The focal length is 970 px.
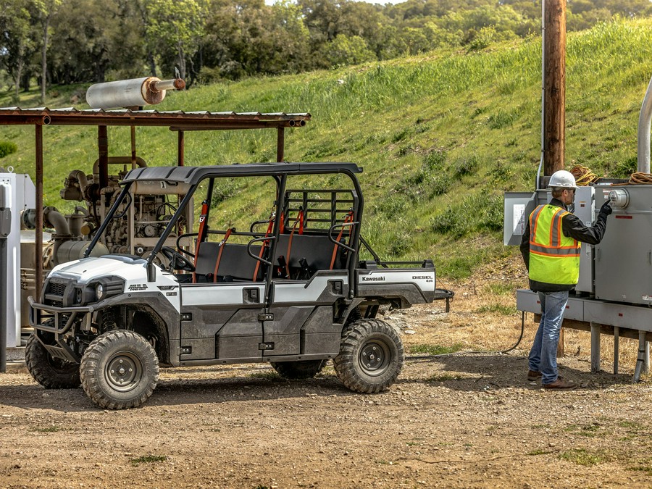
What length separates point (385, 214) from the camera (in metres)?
25.2

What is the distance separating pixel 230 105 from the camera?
141 ft

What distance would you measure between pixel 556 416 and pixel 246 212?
2136 centimetres

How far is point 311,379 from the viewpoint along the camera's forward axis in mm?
10531

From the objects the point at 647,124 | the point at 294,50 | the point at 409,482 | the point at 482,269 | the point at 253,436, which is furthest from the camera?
the point at 294,50

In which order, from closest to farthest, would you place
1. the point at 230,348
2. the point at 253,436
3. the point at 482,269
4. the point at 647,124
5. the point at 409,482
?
the point at 409,482, the point at 253,436, the point at 230,348, the point at 647,124, the point at 482,269

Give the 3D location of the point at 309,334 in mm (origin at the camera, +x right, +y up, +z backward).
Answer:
(-160, -879, -9477)

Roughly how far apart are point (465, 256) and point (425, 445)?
45.6 ft

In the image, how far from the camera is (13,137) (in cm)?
4881

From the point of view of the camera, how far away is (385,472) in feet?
21.6

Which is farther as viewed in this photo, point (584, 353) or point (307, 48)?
point (307, 48)

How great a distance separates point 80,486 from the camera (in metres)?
6.23

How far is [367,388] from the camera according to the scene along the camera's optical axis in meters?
9.67

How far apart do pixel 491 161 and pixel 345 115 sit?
10.7 m

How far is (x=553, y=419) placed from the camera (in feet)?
27.7

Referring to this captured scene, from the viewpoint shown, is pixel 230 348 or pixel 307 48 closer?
pixel 230 348

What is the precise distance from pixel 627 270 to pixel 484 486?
4526 mm

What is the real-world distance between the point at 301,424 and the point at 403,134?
73.8 ft

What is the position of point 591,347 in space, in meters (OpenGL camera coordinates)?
(3.02, -1.17, -11.01)

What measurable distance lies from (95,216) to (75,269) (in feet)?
26.7

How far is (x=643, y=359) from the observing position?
10.3 m

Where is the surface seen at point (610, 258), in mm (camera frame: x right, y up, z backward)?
(3019, -154, -10281)
